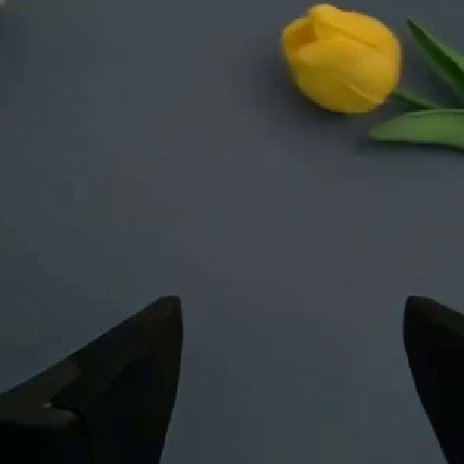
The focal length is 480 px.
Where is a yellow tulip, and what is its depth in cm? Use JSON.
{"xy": [341, 58], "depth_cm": 16.3}
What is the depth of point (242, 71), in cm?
18.3
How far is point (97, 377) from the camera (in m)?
0.067
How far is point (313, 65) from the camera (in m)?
0.166
